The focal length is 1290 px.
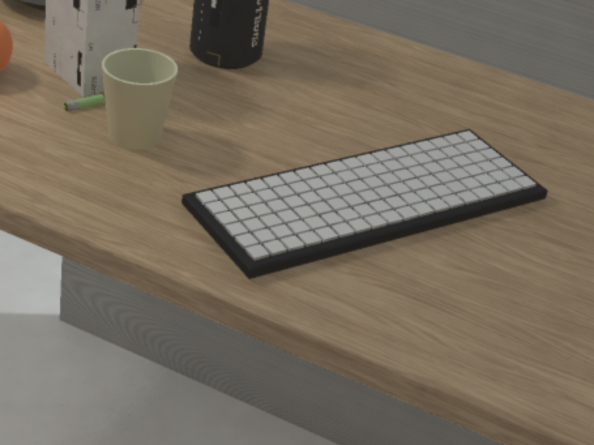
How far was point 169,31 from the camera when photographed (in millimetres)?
1552

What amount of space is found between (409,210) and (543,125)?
0.950 feet

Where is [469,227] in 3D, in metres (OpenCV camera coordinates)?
(0.170, 0.005, 1.287)

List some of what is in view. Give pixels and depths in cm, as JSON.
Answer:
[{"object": "cup", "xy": [137, 102], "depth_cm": 128.3}, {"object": "keyboard", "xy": [359, 201], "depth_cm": 126.8}, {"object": "box", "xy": [89, 3], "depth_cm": 133.5}]

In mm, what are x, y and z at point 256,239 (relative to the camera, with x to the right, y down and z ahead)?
(-38, 16, 1198)

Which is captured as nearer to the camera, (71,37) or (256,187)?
(256,187)

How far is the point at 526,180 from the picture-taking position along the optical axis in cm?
134.2

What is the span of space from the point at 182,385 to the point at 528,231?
4.010 feet

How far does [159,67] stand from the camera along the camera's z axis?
4.366 feet

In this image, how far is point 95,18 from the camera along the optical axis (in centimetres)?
135.1

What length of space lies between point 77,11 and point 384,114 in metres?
0.359

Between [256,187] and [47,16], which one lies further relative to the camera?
[47,16]

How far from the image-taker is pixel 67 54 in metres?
1.400

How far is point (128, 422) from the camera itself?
2299 millimetres

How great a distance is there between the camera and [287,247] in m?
1.190

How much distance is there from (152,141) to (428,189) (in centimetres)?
28.7

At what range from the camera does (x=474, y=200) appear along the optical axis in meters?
1.299
